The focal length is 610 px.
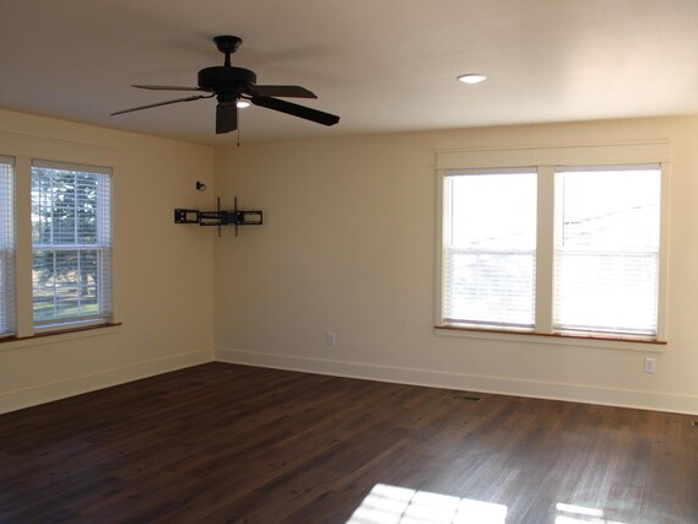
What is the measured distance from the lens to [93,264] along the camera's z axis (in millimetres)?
5806

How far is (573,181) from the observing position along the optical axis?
5.32 meters

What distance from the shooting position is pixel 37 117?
5232 mm

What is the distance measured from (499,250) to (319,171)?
205 centimetres

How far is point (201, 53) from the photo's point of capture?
11.1ft

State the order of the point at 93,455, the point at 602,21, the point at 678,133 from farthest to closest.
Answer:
1. the point at 678,133
2. the point at 93,455
3. the point at 602,21

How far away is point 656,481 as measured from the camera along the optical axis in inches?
141

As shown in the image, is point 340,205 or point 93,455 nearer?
point 93,455

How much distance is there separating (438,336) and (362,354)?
2.76 ft

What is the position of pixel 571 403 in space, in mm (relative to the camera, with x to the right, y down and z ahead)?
(1924, 1222, 5281)

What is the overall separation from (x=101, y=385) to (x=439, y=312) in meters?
3.27

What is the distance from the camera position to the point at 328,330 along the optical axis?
6.43 metres

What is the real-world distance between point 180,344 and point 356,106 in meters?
3.48

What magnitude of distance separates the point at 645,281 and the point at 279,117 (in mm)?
3384

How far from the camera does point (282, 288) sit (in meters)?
6.70

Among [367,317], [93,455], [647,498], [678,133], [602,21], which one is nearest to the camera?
[602,21]

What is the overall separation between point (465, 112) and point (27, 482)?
13.0 feet

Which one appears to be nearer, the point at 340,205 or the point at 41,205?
the point at 41,205

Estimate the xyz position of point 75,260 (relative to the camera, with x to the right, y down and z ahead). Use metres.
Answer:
(-2.48, -0.01, 5.63)

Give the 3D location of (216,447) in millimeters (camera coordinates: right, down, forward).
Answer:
(-897, 1255, 4180)

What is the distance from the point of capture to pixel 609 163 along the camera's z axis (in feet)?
16.9

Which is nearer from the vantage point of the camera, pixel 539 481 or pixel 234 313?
pixel 539 481

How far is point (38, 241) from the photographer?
531 centimetres
